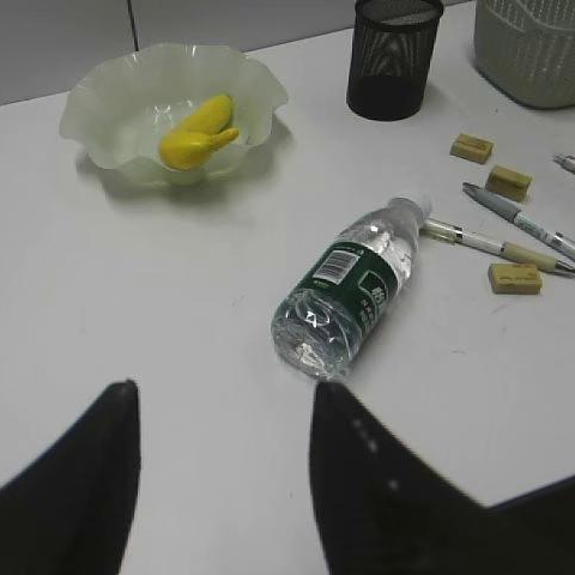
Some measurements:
If the robot grabbed at the view's centre and missed the yellow eraser at pixel (509, 278), on which side of the yellow eraser at pixel (509, 278) did that attempt land, right or left?
left
A puck slides from the yellow eraser at pixel (509, 278) horizontally toward the left border of the image. Will it go over the image's central vertical line?
yes
Would the banana at pixel (183, 150) have to move rightward in the picture to reach its centre?
yes
